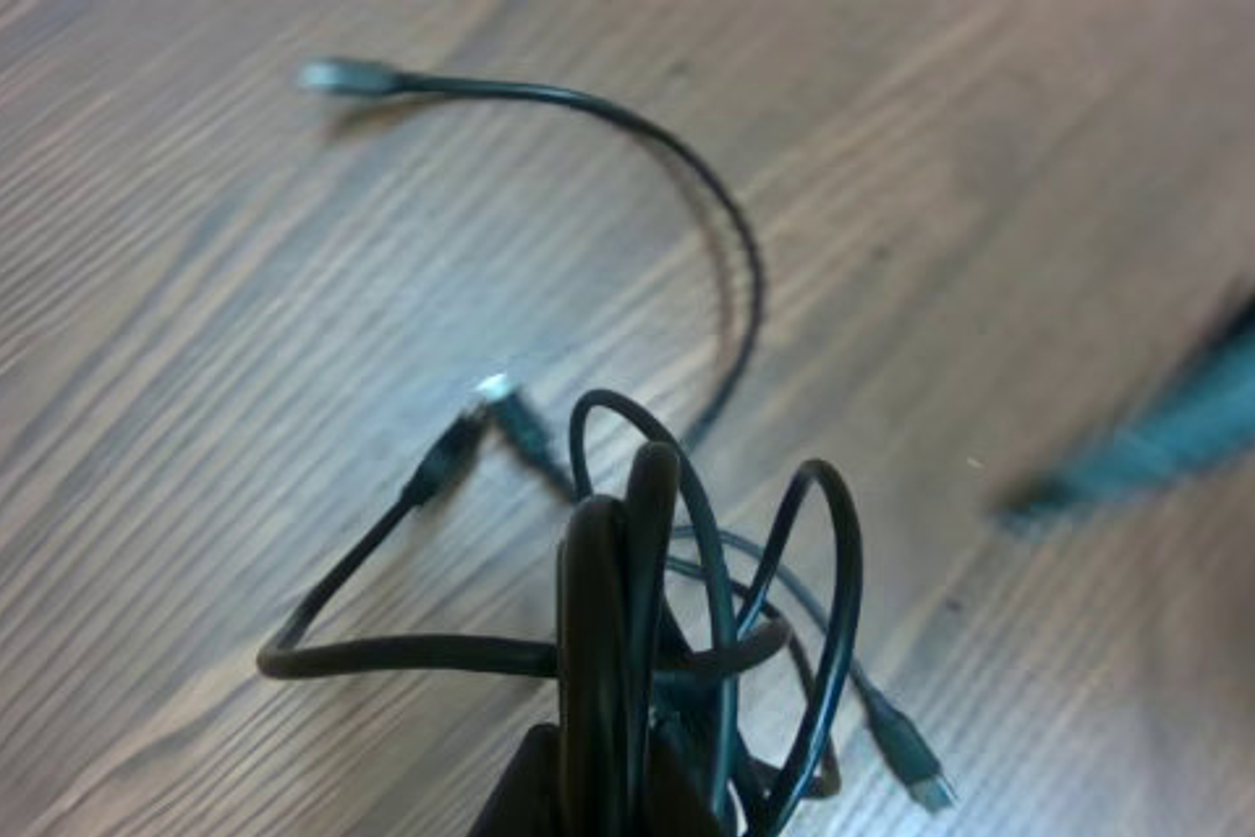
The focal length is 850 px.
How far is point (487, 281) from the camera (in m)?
0.31
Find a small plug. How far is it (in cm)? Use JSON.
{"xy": [900, 741], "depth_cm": 32.0}
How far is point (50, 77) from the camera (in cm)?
29.5
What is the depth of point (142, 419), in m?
0.29
